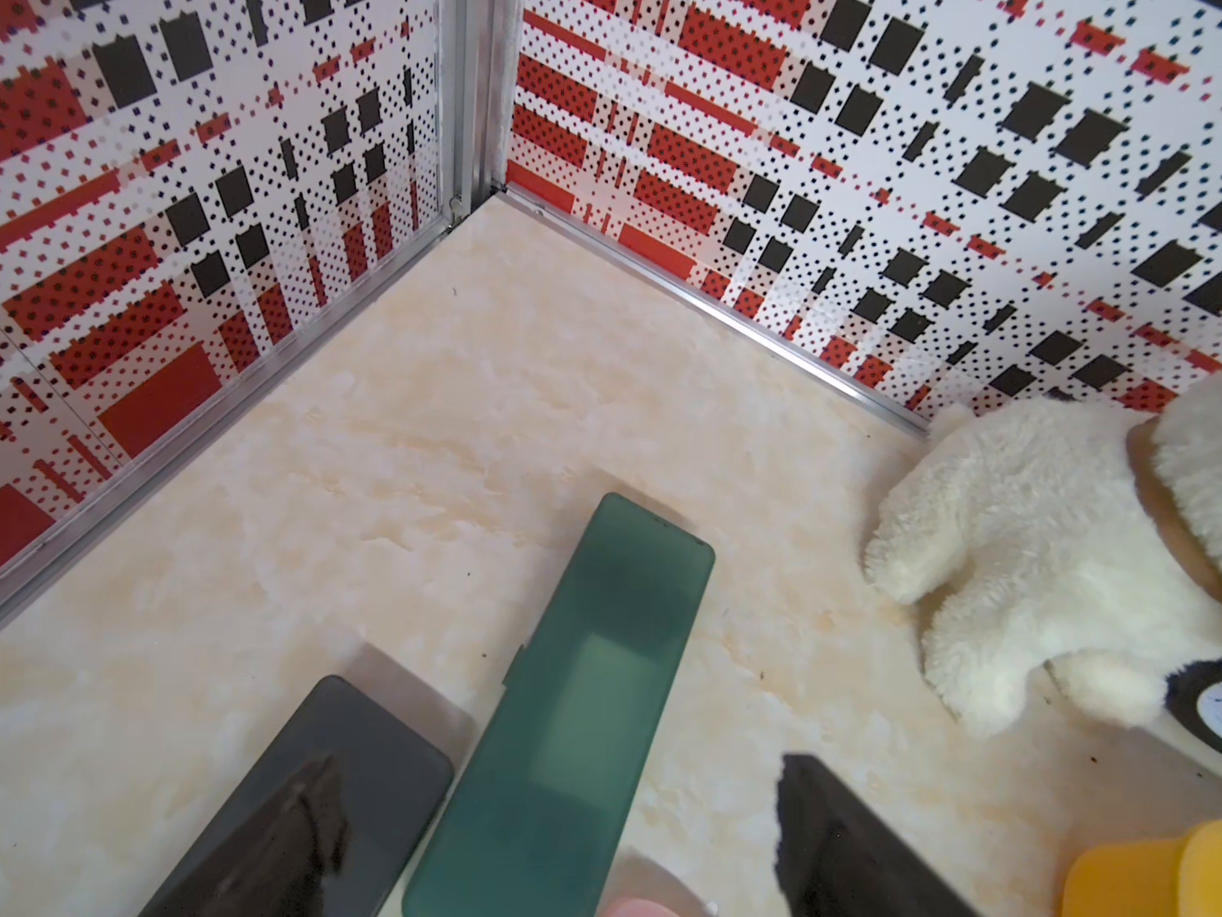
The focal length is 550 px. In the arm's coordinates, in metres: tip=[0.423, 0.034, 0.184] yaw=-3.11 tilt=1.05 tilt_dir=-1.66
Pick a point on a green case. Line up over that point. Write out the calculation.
Green case: at (513, 870)
Spot straight below the gripper: (479, 822)
Gap right in the image ≈ 0.015 m
Gap up in the image ≈ -0.015 m
Image right, in the arm's axes = (cos(yaw), sin(yaw)) = (cos(-3.11), sin(-3.11)) = (-1.000, -0.032)
Image up, in the arm's axes = (-sin(yaw), cos(yaw)) = (0.032, -1.000)
Move = gap right × image right + gap up × image up = 0.015 × (-1.000, -0.032) + (-0.015) × (0.032, -1.000) = (-0.015, 0.015) m
New position = tip + move = (0.423, 0.034) + (-0.015, 0.015) = (0.408, 0.049) m
Length of the move = √((-0.015)² + 0.015²) = 0.021 m
Lined up to begin with (within 0.02 m)? 0.021 ≥ 0.02, so no
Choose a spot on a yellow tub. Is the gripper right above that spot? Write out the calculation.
Yellow tub: at (1142, 883)
Spot straight below the gripper: (479, 822)
Gap right in the image ≈ 0.269 m
Gap up in the image ≈ -0.022 m
Image right, in the arm's axes = (cos(yaw), sin(yaw)) = (cos(-3.11), sin(-3.11)) = (-1.000, -0.032)
Image up, in the arm's axes = (-sin(yaw), cos(yaw)) = (0.032, -1.000)
Move = gap right × image right + gap up × image up = 0.269 × (-1.000, -0.032) + (-0.022) × (0.032, -1.000) = (-0.270, 0.013) m
New position = tip + move = (0.423, 0.034) + (-0.270, 0.013) = (0.153, 0.047) m
Length of the move = √((-0.270)² + 0.013²) = 0.270 m
Lined up (within 0.02 m)? 0.270 ≥ 0.02, so no
